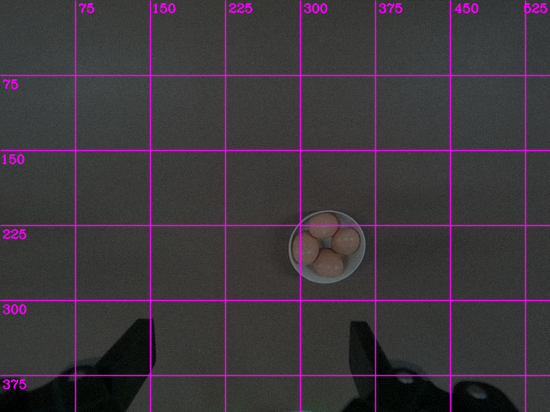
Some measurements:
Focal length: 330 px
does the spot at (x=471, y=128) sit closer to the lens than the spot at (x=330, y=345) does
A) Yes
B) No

A)

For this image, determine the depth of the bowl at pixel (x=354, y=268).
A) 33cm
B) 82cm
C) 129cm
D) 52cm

D)

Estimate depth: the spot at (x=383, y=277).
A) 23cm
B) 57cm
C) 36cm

B)

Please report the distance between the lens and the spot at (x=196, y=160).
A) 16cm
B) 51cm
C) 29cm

B)

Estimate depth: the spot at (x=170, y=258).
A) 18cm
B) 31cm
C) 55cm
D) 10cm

C)

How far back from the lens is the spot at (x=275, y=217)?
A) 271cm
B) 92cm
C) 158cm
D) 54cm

D)

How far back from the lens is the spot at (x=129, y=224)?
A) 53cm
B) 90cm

A)

